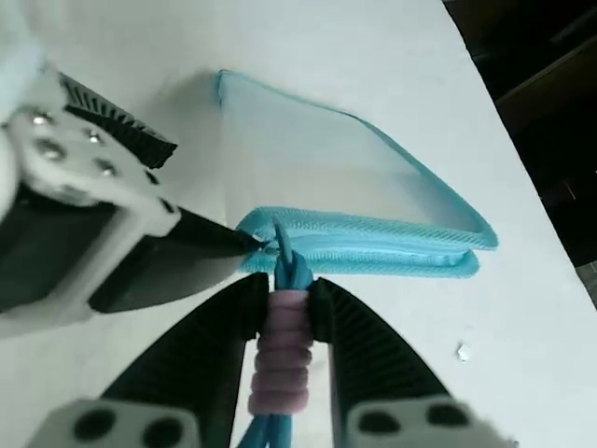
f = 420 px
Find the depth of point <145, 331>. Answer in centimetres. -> 27.9 centimetres
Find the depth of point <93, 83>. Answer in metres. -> 0.304 metres
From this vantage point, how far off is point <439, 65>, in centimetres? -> 42.3 centimetres
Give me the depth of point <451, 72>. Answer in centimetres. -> 42.7 centimetres
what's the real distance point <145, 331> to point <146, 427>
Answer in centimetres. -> 22.5 centimetres
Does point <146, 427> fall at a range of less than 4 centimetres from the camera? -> no
